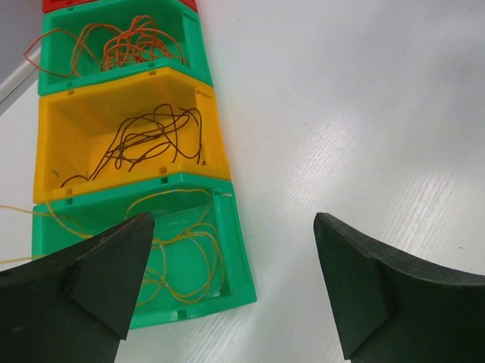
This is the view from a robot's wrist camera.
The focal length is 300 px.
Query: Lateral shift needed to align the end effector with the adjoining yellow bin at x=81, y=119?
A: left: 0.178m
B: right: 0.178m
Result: A
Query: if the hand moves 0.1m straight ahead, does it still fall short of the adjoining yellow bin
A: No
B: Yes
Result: B
